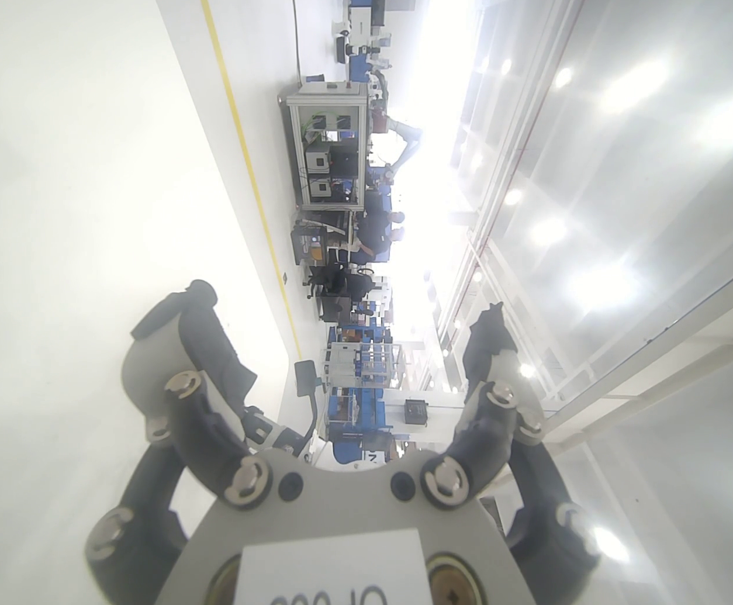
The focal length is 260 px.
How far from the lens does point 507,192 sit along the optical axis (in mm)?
5477

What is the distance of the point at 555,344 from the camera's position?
453.0 centimetres

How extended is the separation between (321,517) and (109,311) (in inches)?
12.56

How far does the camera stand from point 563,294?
428.7cm

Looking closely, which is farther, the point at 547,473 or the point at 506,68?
the point at 506,68

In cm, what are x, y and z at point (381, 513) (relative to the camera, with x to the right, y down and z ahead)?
(0.3, 5.1, 6.3)

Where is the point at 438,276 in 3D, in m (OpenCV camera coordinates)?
(1.934, -0.726, 7.189)

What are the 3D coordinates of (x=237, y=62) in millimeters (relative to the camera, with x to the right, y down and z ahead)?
(-867, -1608, 1687)

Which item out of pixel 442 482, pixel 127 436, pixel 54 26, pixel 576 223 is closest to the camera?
pixel 442 482

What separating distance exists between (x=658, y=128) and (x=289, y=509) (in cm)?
482.4

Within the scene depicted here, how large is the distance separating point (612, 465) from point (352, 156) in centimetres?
562.5

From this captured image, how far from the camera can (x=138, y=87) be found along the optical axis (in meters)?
0.28

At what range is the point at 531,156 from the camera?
4.95 m

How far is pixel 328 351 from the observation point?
231.47 inches

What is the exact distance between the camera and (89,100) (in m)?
0.23

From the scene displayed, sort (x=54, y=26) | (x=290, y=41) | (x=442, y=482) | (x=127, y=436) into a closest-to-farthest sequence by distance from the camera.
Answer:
(x=442, y=482)
(x=54, y=26)
(x=127, y=436)
(x=290, y=41)

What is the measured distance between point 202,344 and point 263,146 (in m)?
2.60

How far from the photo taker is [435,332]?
7.17m

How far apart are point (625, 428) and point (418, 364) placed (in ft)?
12.62

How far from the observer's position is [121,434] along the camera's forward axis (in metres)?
0.26

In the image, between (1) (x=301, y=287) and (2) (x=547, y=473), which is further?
(1) (x=301, y=287)

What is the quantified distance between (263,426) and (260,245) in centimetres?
219.6

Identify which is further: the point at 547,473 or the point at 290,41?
the point at 290,41
